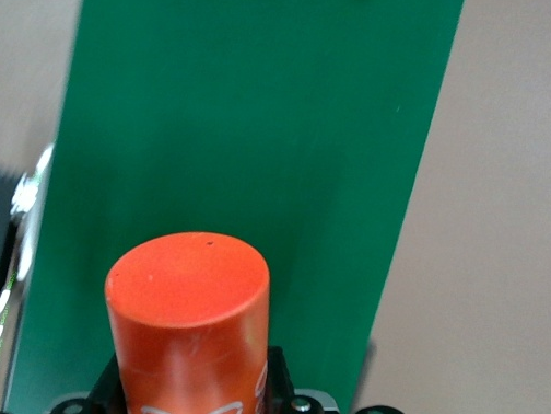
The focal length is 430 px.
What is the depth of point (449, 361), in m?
0.297
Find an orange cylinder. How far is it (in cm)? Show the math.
Pixel: (187, 295)
Edge pixels: (116, 349), (266, 349)
Size in pixels = 266 - 116 = 150 px
Physical size ~ 4.1 cm
Distance from the camera = focal length * physical size / size in pixels = 430 * 4.1 / 150 = 11.8 cm
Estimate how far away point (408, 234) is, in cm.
27.3
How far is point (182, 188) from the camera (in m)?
0.164
